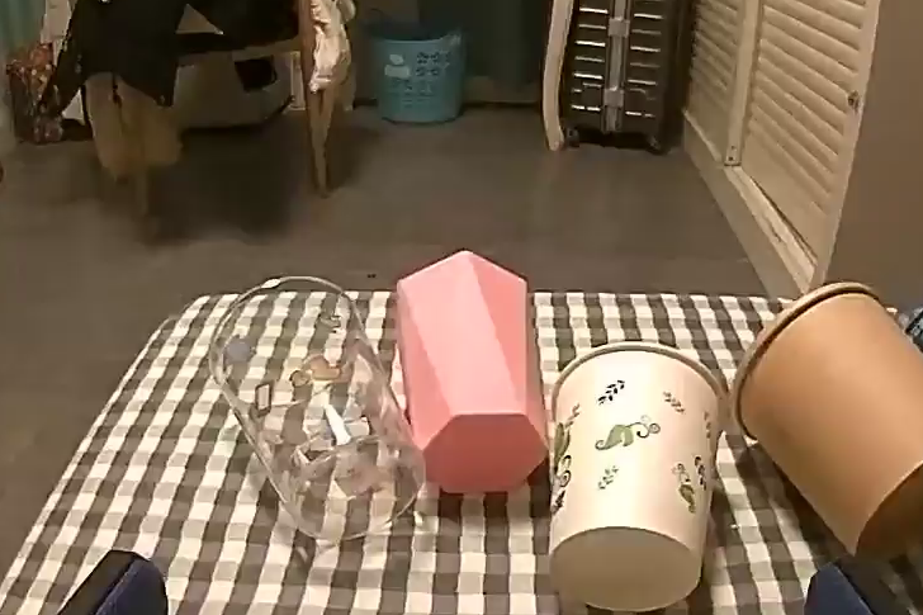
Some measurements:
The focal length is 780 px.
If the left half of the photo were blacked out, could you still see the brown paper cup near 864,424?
yes
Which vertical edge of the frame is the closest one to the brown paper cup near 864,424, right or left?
right
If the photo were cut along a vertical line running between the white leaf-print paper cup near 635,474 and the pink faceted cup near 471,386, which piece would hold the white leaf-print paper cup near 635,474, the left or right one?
right
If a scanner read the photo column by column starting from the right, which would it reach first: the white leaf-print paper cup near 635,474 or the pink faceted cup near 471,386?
the white leaf-print paper cup
